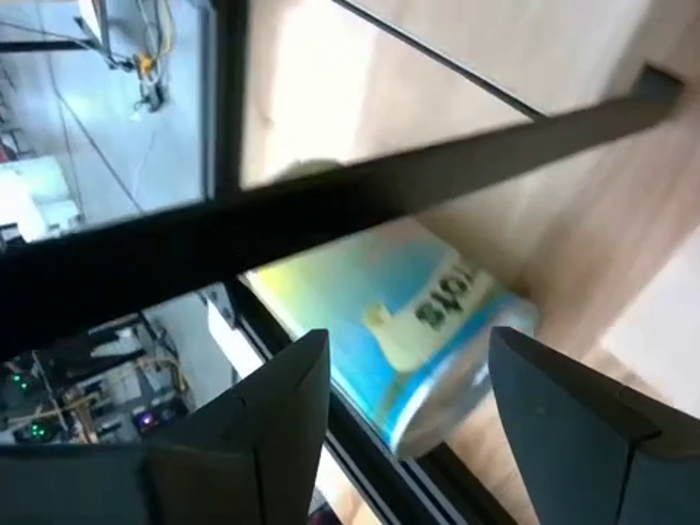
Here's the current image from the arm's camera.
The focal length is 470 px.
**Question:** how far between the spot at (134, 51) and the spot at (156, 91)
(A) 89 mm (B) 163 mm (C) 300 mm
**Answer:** C

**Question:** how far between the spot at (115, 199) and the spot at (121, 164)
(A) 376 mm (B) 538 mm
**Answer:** B

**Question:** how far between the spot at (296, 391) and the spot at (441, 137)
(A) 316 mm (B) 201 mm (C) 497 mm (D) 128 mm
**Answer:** D

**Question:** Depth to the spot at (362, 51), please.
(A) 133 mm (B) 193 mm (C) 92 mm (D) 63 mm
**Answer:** B

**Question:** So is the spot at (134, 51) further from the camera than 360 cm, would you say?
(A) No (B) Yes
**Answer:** A

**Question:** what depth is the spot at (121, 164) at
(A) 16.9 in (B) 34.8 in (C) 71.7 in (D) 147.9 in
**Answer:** D

